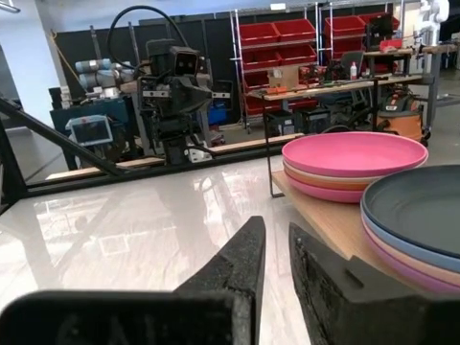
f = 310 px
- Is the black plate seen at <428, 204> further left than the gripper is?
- no
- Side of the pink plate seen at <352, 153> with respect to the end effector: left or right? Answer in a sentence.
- With respect to the fingers, the pink plate seen at <352, 153> is located on the right.
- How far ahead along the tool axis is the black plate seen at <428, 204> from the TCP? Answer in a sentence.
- The remaining forward travel before the fingers are even with the black plate seen at <428, 204> is 7.8in.
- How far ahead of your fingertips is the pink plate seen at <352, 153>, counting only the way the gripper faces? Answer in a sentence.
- Ignoring sideways offset, the pink plate seen at <352, 153> is ahead of the fingertips along the gripper's axis by 14.5in.
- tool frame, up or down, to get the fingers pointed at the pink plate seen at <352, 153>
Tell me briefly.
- Move down.
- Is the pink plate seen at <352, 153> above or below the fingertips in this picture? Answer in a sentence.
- In the picture, the pink plate seen at <352, 153> is above the fingertips.
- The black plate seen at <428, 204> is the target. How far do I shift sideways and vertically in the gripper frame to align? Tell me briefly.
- Move 7.4in to the right and 3.5in down.
